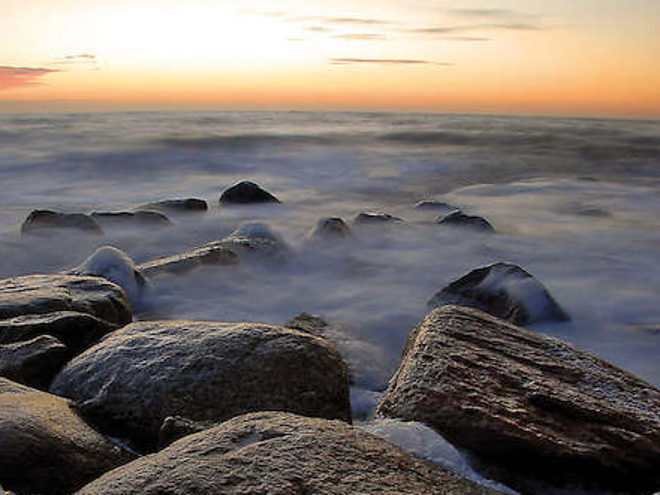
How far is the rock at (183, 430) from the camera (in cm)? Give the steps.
Endpoints: (159, 446), (214, 422)
Physical size ≈ 21.5 cm
Size in the image = √((214 - 159)² + (446 - 422)²) = 60 px
Focal length ≈ 660 px
Depth = focal length × physical size / size in the image = 660 × 21.5 / 60 = 236.5 cm
